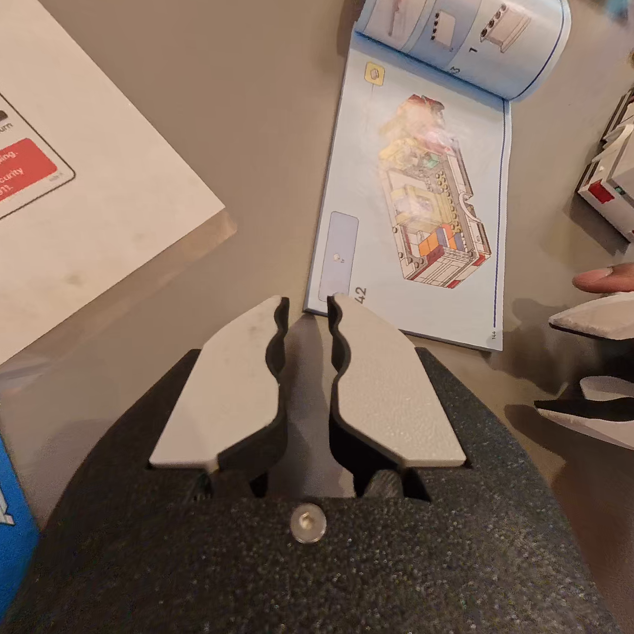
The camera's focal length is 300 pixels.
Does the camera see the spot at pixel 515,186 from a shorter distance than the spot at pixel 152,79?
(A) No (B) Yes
(A)
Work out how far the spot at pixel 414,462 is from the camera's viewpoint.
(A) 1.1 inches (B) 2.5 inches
(B)
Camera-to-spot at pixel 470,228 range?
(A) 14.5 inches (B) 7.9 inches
(B)
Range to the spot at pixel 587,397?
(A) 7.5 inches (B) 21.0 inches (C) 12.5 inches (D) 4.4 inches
(A)
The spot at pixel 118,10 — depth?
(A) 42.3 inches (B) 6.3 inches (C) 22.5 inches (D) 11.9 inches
(B)
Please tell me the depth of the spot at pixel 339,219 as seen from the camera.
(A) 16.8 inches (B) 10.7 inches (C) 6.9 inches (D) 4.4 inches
(C)
